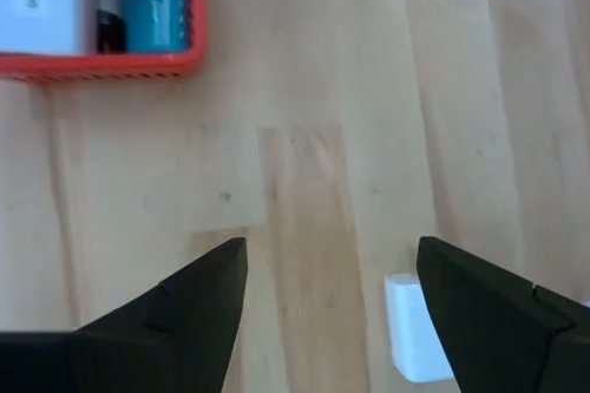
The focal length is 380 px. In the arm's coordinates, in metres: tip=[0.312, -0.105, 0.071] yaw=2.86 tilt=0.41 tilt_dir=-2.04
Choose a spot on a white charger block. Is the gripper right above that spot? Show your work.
White charger block: at (33, 2)
Where the gripper would land: (308, 232)
Offset right in the image ≈ -0.099 m
Offset up in the image ≈ 0.083 m
Image right, in the arm's axes = (cos(yaw), sin(yaw)) = (cos(2.86), sin(2.86)) = (-0.961, 0.278)
Image up, in the arm's axes = (-sin(yaw), cos(yaw)) = (-0.278, -0.961)
Move = offset right · image right + offset up · image up = -0.099 · (-0.961, 0.278) + 0.083 · (-0.278, -0.961) = (0.072, -0.107) m
New position = tip + move = (0.312, -0.105) + (0.072, -0.107) = (0.384, -0.212) m
Distance to move = √(0.072² + (-0.107)²) = 0.129 m
Lined up (within 0.02 m)? 0.129 ≥ 0.02, so no
